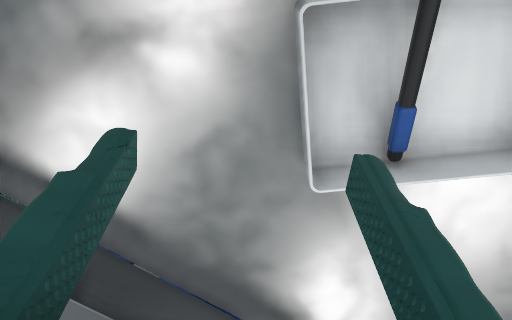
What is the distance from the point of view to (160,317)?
1.457 ft

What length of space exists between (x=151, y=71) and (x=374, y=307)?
358 mm

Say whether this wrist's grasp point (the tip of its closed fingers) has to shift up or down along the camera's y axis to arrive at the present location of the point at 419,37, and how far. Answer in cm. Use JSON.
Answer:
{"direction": "up", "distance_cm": 9.1}

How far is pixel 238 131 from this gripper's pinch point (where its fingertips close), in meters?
0.248

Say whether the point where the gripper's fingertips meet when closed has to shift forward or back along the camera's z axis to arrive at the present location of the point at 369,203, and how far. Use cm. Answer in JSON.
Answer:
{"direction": "back", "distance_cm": 2.6}

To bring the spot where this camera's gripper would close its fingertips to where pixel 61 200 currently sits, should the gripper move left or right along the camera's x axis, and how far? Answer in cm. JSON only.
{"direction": "left", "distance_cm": 4.5}

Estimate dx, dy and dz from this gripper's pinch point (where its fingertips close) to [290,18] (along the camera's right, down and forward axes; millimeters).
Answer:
(33, -120, 203)

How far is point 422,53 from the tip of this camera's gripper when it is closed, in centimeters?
22.6

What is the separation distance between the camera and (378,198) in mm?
136

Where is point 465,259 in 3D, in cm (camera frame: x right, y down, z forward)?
(22.8, 10.8, 48.0)

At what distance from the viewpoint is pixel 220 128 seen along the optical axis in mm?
413

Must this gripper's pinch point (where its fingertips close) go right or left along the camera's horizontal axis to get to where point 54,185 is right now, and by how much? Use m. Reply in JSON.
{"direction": "left", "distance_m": 0.050}

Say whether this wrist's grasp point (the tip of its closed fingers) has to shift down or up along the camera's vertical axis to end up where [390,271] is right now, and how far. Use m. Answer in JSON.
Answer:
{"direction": "down", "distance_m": 0.030}

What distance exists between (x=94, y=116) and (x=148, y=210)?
10.9 cm

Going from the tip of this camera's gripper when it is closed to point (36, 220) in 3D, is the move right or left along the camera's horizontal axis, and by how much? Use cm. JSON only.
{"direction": "left", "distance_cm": 4.7}

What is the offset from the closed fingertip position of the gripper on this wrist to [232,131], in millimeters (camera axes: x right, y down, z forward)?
(-18, -27, 246)

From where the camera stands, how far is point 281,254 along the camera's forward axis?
47.5cm

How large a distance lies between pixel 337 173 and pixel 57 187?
319mm

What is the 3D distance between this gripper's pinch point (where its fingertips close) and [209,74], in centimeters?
23.9

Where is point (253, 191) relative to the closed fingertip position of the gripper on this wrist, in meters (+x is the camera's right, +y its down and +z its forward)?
(0.002, 0.031, 0.274)
